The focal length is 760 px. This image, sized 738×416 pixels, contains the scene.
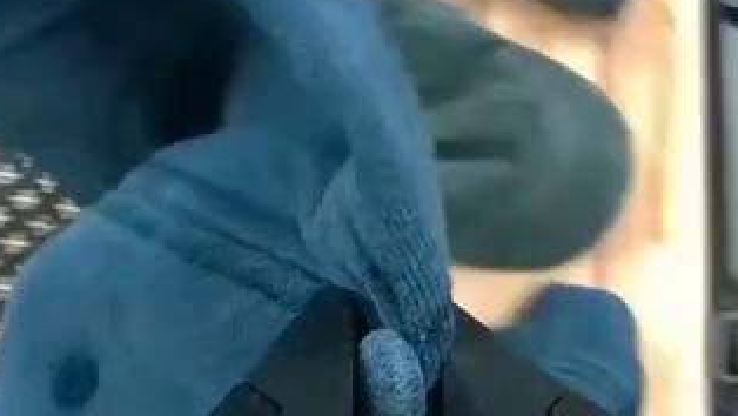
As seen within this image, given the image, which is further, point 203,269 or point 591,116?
point 591,116

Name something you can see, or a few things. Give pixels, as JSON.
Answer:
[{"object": "hat", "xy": [142, 83]}]

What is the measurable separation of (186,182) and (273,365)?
5.2 cm

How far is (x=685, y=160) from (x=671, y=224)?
0.174 ft

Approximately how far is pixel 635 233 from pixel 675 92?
0.123 meters

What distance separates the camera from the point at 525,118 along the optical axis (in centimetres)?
48.0

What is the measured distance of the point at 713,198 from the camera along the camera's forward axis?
22.93 inches

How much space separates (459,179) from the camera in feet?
1.485

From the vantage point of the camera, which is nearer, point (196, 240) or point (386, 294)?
point (386, 294)

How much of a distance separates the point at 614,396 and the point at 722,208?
21.3cm

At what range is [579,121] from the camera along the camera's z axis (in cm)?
50.7

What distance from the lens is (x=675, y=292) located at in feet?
1.807

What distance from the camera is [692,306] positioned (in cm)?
55.3

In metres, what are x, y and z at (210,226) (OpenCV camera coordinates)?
(-0.026, 0.003, 0.121)

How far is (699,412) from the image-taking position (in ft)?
1.753

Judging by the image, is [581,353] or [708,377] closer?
[581,353]

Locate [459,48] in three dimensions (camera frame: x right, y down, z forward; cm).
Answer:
(5.5, -10.0, 48.1)

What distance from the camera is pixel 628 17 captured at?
0.595 m
